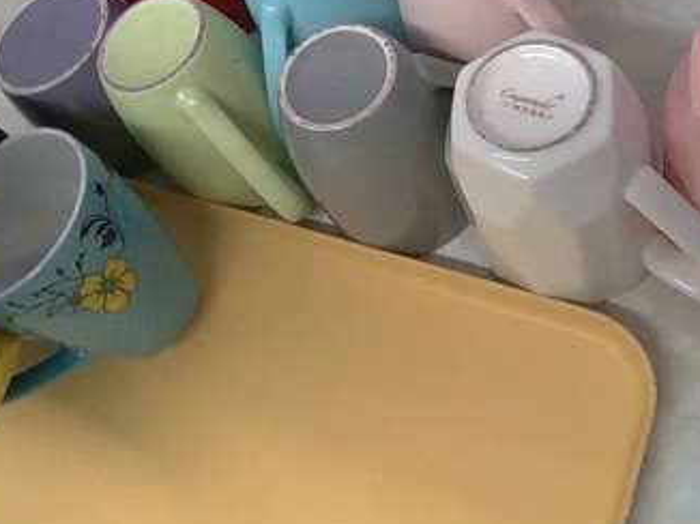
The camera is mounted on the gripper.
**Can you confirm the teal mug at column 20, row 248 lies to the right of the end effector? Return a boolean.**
false

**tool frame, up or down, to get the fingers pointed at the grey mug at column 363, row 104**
down

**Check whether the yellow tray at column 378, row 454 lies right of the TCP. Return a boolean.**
true

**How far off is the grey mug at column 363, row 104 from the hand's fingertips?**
approx. 24.7 centimetres

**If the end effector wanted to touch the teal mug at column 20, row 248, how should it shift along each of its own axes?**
left by 14.7 centimetres, then down by 13.2 centimetres, then forward by 25.5 centimetres

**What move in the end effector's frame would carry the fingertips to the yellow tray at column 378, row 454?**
right by 1.3 centimetres, then down by 20.3 centimetres, then forward by 20.2 centimetres

